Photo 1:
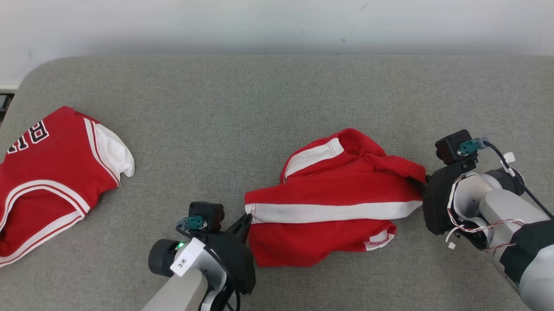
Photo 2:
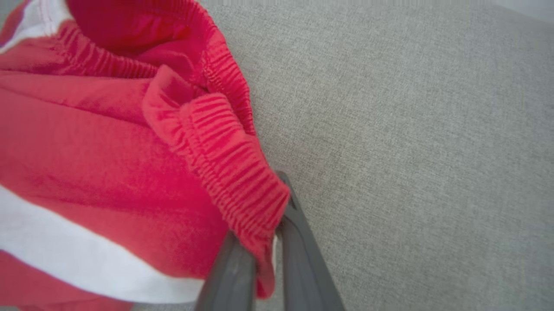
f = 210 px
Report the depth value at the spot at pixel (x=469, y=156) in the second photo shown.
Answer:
approx. 119 millimeters
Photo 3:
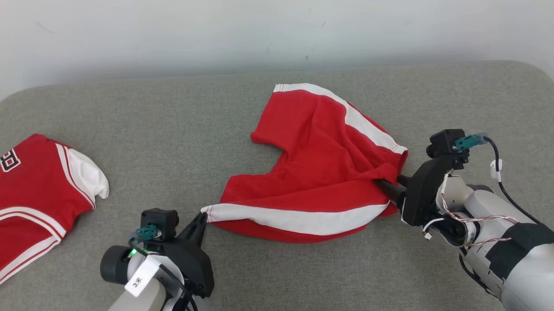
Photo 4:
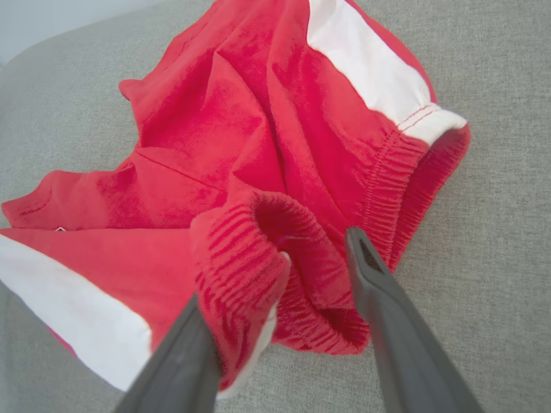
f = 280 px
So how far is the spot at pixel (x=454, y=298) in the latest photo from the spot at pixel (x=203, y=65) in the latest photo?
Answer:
approx. 197 millimeters
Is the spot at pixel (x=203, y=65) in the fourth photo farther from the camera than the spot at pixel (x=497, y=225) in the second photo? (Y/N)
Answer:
Y
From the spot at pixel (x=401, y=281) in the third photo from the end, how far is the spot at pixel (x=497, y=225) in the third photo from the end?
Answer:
approx. 63 millimeters
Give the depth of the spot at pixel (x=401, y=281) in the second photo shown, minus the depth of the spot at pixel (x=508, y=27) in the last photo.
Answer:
-36 millimeters
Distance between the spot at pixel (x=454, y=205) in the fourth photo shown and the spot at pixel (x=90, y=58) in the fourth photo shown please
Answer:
approx. 373 millimeters
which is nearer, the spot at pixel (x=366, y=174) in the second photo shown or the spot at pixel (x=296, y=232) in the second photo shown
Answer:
the spot at pixel (x=296, y=232) in the second photo shown
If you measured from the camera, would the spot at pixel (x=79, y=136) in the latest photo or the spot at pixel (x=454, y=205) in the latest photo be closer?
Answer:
the spot at pixel (x=454, y=205) in the latest photo
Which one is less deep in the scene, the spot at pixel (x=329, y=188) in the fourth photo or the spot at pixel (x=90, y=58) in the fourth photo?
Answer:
the spot at pixel (x=329, y=188) in the fourth photo
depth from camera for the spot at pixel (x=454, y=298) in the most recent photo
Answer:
approx. 113 millimeters
